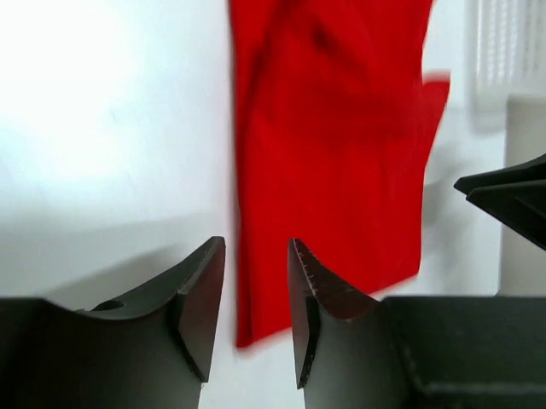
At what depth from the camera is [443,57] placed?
40.3 cm

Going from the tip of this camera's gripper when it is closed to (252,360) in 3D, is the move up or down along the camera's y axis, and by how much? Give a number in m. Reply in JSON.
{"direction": "down", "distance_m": 0.093}

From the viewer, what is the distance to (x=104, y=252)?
164 mm

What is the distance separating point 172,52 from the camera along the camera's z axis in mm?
177

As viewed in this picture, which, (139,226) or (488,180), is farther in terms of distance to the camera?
(488,180)

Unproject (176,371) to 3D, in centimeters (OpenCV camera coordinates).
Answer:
(-2.1, 3.9, 7.9)

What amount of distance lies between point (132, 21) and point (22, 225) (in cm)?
10.8

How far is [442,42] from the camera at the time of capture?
39.7 centimetres

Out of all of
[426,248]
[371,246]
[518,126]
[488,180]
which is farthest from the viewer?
[518,126]

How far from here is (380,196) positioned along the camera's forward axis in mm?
300

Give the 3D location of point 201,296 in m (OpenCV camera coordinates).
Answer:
(-0.020, 0.028, 0.106)

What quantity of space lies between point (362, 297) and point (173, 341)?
46mm

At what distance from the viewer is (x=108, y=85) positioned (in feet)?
0.517

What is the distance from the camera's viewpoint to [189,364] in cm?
9.2

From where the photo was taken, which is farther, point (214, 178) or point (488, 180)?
point (488, 180)

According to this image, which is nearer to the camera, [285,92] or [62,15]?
[62,15]

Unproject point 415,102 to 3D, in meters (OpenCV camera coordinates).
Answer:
(0.138, -0.097, 0.308)

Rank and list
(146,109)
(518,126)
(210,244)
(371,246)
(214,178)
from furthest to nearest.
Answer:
1. (518,126)
2. (371,246)
3. (214,178)
4. (146,109)
5. (210,244)

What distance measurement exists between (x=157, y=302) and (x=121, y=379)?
0.072ft

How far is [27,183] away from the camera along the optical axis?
140 mm

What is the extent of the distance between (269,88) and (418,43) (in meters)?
0.192

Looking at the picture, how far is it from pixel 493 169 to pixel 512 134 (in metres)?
0.121

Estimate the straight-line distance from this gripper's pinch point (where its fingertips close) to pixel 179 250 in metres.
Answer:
0.061

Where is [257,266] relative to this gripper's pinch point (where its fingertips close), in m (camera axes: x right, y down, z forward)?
(-0.001, 0.022, 0.073)

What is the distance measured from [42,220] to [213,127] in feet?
0.330

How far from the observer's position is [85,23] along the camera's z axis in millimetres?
149

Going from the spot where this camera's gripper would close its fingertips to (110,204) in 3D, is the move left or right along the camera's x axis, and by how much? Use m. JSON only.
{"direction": "left", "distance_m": 0.071}
